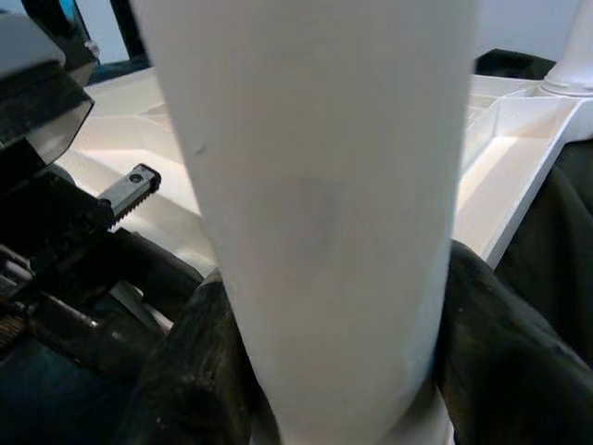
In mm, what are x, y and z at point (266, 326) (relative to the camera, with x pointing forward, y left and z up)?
(58, 5, -17)

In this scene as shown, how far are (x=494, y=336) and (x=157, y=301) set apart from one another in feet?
0.427

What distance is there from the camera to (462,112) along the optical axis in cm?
5.8

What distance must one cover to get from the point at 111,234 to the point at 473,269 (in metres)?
0.132

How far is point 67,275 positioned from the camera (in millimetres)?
121

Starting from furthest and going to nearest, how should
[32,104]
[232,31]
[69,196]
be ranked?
1. [69,196]
2. [32,104]
3. [232,31]

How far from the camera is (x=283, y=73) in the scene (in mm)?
52

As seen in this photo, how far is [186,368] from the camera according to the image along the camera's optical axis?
0.055 meters

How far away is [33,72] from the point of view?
0.272ft

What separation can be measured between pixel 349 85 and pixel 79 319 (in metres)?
0.107

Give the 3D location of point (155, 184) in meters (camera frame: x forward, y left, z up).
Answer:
(0.162, 0.061, 0.014)

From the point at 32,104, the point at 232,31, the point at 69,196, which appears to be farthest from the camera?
the point at 69,196

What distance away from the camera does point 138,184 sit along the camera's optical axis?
153mm

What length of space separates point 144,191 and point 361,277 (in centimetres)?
12.5

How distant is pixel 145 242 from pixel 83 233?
33mm

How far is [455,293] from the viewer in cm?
6.1

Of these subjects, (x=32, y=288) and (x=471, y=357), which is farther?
(x=32, y=288)

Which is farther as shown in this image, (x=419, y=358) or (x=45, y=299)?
(x=45, y=299)

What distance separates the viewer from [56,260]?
0.112m

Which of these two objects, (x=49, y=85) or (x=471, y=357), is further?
(x=49, y=85)

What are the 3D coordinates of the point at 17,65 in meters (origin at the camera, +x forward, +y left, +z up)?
(0.080, 0.059, 0.032)

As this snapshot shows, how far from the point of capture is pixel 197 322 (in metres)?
0.061
